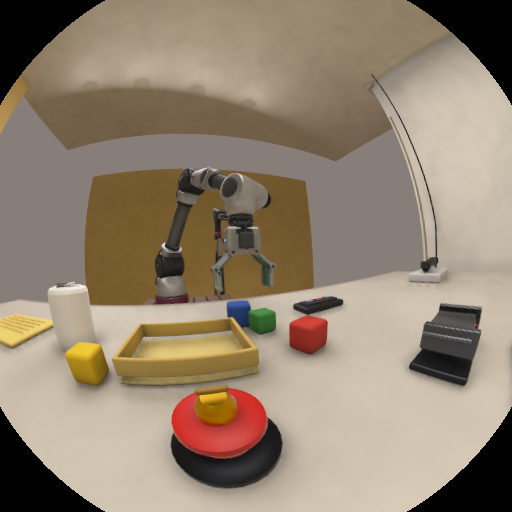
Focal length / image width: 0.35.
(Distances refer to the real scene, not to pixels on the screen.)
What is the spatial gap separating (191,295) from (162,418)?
10.910 ft

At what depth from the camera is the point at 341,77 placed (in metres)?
1.076

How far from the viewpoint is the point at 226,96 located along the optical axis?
1.482m

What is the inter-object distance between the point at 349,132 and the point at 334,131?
258 millimetres

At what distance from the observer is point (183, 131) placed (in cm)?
201.7

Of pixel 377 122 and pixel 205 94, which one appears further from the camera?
pixel 377 122

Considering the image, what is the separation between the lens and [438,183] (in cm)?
80.7

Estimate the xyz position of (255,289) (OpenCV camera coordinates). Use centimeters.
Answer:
(-1.0, 68.8, 363.6)

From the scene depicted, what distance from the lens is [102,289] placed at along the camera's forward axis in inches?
100.58

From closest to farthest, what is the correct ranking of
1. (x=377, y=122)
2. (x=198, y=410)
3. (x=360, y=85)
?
(x=198, y=410)
(x=360, y=85)
(x=377, y=122)

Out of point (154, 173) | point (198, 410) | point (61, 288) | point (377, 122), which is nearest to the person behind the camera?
point (198, 410)

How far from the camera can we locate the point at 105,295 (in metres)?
2.572

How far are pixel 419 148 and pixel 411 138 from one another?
13.2 cm

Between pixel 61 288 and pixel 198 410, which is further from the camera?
pixel 61 288

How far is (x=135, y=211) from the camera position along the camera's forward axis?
2.855 m

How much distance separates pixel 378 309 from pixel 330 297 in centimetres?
17.0

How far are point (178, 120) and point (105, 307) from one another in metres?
2.409

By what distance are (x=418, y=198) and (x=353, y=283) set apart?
41.41 inches

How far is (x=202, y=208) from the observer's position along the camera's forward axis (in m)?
3.323

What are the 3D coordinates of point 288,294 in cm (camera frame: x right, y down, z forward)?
(14.9, 17.7, 80.1)

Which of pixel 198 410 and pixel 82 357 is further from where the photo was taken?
pixel 82 357

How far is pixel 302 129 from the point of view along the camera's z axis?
7.083 feet

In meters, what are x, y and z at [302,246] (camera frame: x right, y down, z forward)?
(1.081, -0.221, 4.066)
